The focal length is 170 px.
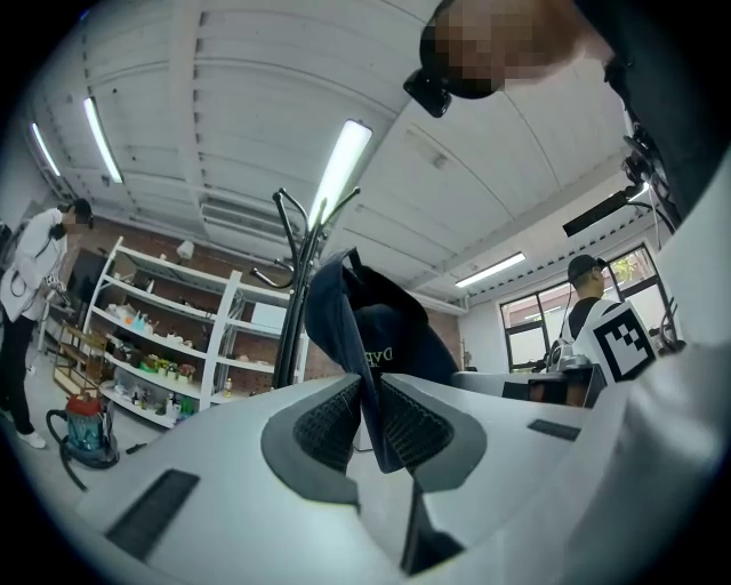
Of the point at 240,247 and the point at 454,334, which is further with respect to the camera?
the point at 454,334

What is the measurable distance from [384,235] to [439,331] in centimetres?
274.3

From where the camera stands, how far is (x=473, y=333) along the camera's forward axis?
3937mm

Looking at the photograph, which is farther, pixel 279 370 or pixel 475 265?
pixel 475 265

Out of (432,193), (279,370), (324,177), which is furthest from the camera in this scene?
(432,193)

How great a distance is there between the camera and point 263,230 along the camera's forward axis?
2006 millimetres

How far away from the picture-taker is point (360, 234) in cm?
243.3

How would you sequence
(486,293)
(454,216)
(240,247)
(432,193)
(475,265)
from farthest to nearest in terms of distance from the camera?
(486,293) → (475,265) → (240,247) → (454,216) → (432,193)

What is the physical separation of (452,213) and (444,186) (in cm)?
40.8

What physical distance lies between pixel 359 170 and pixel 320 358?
8.260ft

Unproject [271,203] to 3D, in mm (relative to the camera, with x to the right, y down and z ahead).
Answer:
(-1246, -1104, 1903)

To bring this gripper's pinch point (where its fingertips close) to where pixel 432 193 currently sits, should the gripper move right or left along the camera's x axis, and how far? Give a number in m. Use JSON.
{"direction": "right", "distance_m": 0.679}

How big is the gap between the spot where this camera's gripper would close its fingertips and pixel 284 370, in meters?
0.36

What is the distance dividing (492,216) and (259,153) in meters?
2.75

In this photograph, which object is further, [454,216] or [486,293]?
[486,293]

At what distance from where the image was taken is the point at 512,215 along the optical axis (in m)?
1.73

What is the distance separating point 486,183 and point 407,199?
875mm

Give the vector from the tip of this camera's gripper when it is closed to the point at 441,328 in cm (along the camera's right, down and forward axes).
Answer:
(175.1, 87.5, 388.4)

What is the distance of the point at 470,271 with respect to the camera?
3059 millimetres

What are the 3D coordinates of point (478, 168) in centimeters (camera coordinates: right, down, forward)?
(105.8, -119.0, 131.7)

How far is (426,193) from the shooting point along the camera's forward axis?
1698 millimetres

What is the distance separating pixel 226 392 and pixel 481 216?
354.8 centimetres

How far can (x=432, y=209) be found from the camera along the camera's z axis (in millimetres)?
1896

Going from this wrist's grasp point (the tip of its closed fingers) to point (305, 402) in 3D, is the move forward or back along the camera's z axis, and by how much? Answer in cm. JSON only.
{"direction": "back", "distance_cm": 4.4}

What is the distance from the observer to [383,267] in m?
3.25

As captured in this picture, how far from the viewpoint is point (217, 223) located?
5.914 feet

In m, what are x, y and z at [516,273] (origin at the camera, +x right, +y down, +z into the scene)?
(3.073, -0.351, 2.965)
